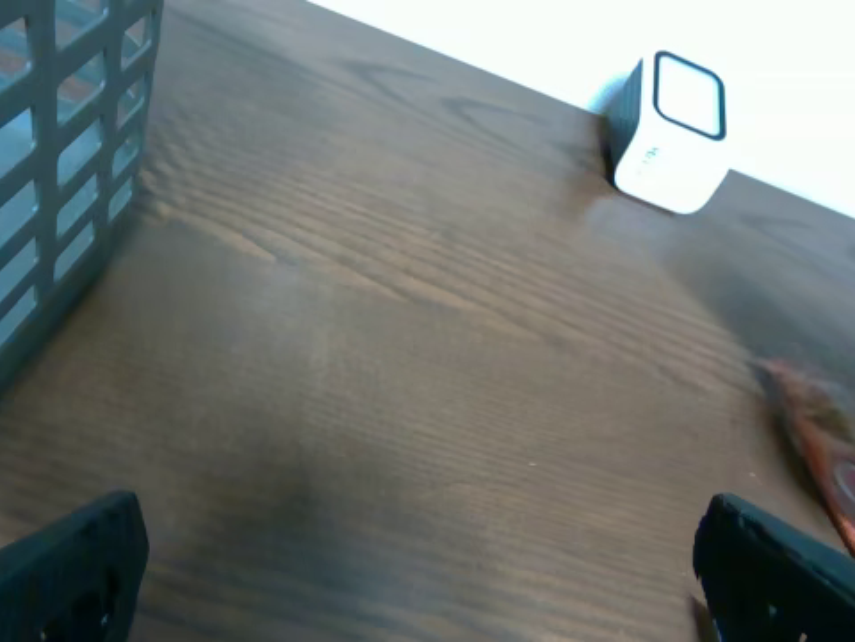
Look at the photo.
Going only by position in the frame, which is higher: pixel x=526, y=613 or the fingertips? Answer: In the frame, the fingertips appear higher than pixel x=526, y=613.
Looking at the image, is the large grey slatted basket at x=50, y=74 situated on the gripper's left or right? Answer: Hmm, left.
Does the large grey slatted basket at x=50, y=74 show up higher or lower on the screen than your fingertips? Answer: The large grey slatted basket at x=50, y=74 is higher in the camera image.
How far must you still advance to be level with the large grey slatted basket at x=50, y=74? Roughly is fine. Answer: Something like 9 cm.
